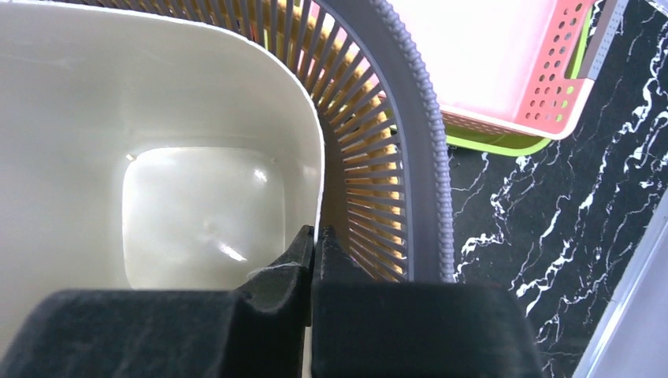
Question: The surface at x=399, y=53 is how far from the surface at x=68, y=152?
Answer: Approx. 25.1 centimeters.

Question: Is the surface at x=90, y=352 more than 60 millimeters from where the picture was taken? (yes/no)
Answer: No.

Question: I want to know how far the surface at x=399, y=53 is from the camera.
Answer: Approx. 10.5 centimeters.

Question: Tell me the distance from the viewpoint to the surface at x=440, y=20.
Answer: Approx. 39.1 centimeters.

